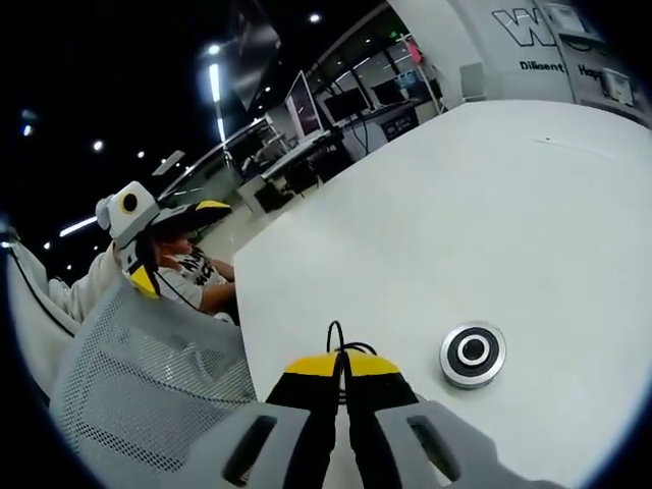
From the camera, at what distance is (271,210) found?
3719 mm

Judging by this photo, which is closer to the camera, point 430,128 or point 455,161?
point 455,161

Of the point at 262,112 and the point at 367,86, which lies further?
the point at 262,112

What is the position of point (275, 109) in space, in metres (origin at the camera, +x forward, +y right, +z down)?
(4.320, -1.440, -3.449)

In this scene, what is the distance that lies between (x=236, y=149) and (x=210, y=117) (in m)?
1.461

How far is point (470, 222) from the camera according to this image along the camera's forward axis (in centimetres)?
19.6

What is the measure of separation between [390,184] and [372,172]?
0.378 ft

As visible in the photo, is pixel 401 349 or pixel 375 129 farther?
pixel 375 129

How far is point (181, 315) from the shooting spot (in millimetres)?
219

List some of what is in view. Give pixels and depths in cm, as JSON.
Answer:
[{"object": "wheel", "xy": [474, 355], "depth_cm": 9.2}]

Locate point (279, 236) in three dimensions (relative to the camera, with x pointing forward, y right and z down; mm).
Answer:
(434, -113, -29)

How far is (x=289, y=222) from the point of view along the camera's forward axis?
46.9 cm

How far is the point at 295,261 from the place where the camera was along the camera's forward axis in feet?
1.045

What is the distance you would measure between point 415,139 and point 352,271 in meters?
0.496

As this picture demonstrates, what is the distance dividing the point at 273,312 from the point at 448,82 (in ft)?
8.779

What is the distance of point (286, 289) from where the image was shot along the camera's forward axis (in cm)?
27.3

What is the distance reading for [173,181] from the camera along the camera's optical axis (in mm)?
4257

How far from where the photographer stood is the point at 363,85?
3162 millimetres
